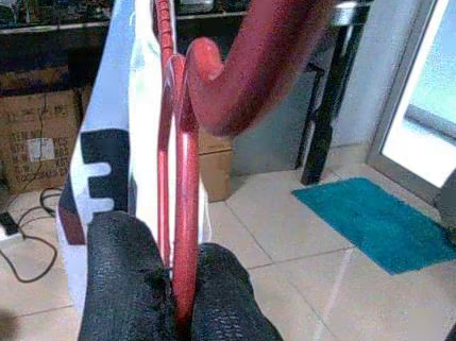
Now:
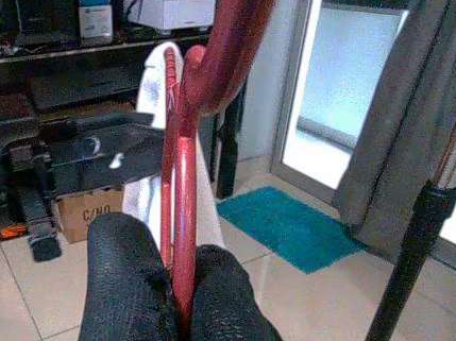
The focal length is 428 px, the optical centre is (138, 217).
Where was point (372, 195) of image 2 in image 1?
out of view
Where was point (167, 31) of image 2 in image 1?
hidden
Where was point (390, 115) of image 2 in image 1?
out of view
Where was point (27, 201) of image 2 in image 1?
moved
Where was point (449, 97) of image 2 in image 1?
out of view
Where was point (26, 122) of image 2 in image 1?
moved
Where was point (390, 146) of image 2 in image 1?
out of view
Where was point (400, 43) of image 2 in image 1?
out of view
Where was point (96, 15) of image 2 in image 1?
out of view
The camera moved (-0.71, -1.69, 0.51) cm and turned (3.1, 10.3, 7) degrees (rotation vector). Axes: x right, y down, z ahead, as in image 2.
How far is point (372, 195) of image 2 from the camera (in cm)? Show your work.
Same point in image 1: out of view, so can't triangulate
Estimated depth ≈ 121.7 cm
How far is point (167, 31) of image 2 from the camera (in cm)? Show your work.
Same point in image 1: hidden, so can't triangulate
Estimated depth ≈ 125.8 cm
